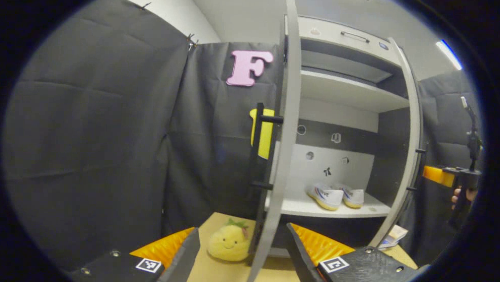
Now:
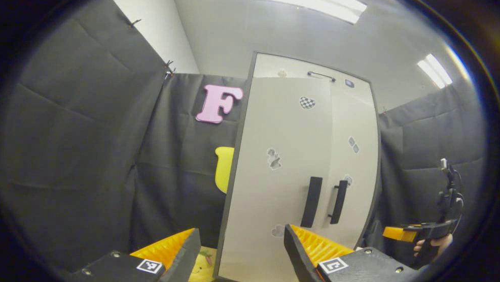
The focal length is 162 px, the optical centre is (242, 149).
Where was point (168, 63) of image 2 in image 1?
[190, 36]
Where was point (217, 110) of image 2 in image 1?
[248, 73]
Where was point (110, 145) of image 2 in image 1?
[139, 118]
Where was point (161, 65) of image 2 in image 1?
[182, 38]
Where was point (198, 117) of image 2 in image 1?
[228, 82]
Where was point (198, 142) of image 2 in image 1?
[230, 106]
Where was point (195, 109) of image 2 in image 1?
[225, 74]
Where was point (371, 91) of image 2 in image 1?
[405, 56]
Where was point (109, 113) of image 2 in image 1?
[134, 86]
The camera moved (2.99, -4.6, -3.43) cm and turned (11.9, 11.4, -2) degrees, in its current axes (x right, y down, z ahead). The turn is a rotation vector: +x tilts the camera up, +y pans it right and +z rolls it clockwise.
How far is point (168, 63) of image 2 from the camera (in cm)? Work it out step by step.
In image 1: (190, 36)
Lens distortion: too large to triangulate
Depth by eye ≈ 109.9 cm
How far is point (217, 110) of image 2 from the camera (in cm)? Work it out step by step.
In image 1: (248, 73)
Lens distortion: too large to triangulate
Depth by eye ≈ 105.1 cm
